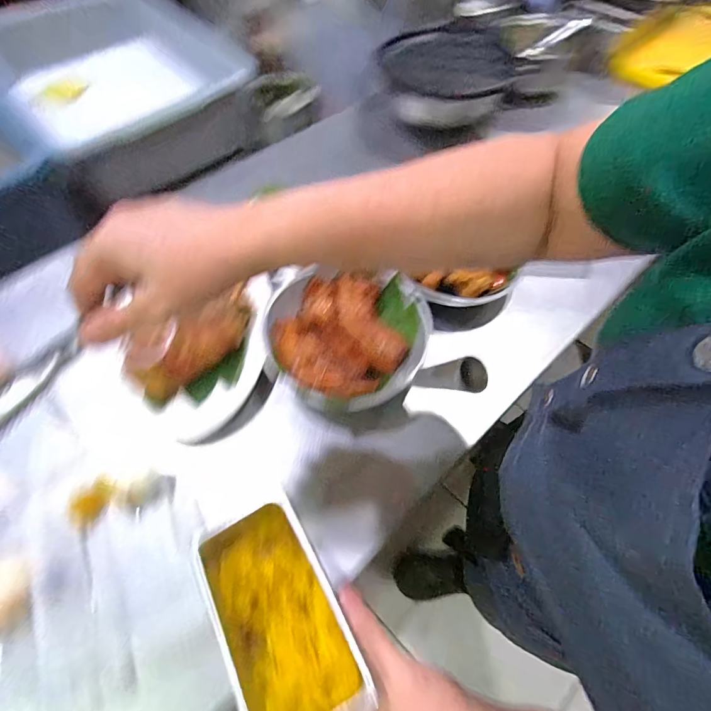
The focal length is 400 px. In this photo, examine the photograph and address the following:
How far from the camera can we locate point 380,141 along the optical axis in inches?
33.55

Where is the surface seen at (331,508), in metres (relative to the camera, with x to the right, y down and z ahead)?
(-0.026, 0.168, 0.445)

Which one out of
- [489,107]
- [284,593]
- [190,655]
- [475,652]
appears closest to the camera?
[284,593]

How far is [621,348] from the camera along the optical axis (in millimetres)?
236

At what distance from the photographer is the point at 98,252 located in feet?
0.747

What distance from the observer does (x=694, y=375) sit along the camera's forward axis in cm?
18.7

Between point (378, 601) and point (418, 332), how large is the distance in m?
1.025

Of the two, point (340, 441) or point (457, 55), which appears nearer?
point (340, 441)

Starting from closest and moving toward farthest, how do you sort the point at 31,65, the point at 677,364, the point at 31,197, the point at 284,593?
the point at 677,364
the point at 284,593
the point at 31,197
the point at 31,65

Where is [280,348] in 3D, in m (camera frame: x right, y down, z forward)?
(-0.092, -0.009, 0.496)

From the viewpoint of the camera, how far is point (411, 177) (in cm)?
26.1

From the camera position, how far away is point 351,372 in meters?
0.492

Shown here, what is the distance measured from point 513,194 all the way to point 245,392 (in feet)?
1.156

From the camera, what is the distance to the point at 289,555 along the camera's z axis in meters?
0.302

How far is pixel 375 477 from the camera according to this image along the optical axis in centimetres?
46.5

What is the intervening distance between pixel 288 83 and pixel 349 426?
0.748 metres

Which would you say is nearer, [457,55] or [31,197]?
[31,197]

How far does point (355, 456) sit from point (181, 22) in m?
1.047

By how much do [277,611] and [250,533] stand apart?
0.057m

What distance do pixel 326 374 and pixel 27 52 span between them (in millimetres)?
1062

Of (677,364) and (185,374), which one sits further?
(185,374)

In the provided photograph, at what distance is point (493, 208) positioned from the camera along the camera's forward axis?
0.266 metres

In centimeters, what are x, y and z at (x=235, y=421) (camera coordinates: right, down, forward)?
(-14.1, 7.7, 47.6)
